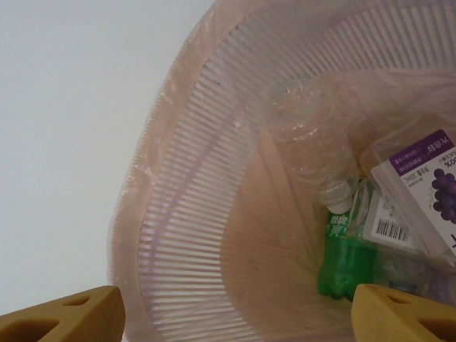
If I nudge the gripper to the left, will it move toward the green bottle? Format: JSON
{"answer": false}

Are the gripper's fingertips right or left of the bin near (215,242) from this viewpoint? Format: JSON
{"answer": "right"}

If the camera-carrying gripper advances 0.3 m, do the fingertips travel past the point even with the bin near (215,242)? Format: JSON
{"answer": true}

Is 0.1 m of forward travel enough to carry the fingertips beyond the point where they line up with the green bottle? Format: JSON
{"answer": false}

